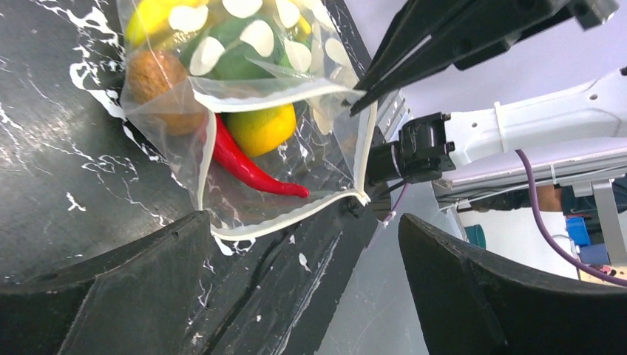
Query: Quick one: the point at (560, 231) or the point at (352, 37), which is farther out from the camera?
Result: the point at (560, 231)
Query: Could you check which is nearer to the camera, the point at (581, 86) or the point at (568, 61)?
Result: the point at (581, 86)
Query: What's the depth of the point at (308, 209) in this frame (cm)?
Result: ~26.7 cm
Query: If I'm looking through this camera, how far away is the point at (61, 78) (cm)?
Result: ~23.0 cm
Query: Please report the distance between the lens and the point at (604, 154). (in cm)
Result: ~61.3 cm
